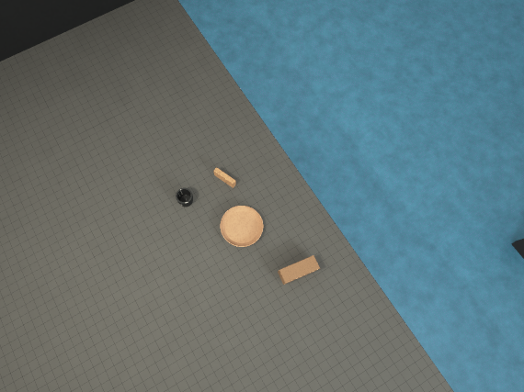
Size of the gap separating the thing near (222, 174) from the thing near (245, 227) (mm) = 52
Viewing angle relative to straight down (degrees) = 21
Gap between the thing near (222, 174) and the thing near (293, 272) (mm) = 230
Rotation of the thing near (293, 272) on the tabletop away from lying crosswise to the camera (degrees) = 24
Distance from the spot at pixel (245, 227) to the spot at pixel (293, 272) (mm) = 154
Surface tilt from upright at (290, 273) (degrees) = 89
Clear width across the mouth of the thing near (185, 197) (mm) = 32
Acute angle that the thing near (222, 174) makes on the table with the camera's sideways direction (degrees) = 35
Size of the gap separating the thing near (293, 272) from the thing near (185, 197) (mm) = 259
